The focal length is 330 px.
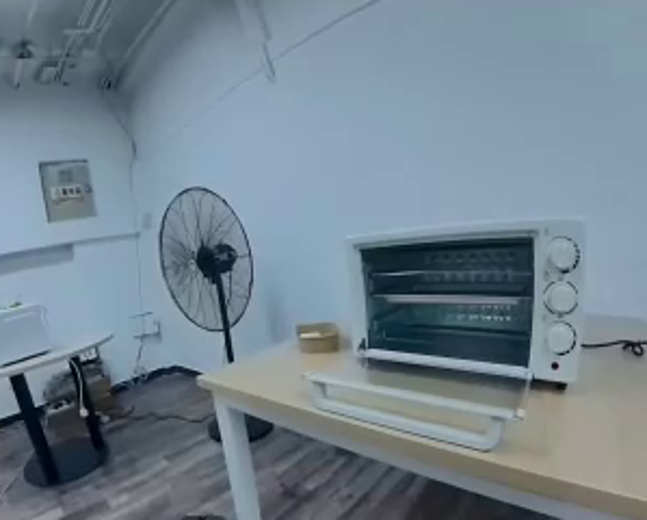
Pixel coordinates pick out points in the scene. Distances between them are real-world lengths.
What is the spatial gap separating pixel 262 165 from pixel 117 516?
2.077 meters

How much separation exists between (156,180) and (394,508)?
2.906m

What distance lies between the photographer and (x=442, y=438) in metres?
0.407

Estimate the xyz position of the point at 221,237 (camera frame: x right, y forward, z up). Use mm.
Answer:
(-526, 1719, 136)

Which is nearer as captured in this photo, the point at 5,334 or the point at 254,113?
the point at 5,334

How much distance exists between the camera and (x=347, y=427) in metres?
0.470

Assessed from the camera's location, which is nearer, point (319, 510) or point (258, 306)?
point (319, 510)

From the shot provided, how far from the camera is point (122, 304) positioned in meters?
2.607

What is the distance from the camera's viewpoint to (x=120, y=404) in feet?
7.053

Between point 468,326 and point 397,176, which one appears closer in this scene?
point 468,326

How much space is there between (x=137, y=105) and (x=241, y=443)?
3.166 metres

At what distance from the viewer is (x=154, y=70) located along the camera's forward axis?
251.5 cm

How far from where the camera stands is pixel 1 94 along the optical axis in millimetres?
1892

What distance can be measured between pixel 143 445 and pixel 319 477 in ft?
3.667

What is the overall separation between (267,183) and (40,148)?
2047 mm

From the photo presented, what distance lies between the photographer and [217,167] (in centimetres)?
224.5

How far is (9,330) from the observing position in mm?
978

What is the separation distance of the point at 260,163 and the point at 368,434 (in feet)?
6.087

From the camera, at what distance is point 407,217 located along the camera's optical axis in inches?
62.82

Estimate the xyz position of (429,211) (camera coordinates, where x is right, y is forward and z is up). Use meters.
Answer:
(0.464, 1.540, 0.219)

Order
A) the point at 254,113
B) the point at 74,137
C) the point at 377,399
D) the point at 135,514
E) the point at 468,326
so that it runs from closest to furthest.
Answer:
the point at 377,399
the point at 468,326
the point at 135,514
the point at 254,113
the point at 74,137

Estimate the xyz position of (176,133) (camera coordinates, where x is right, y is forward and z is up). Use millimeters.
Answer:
(-1079, 2450, 1062)

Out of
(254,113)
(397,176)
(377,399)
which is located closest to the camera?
(377,399)
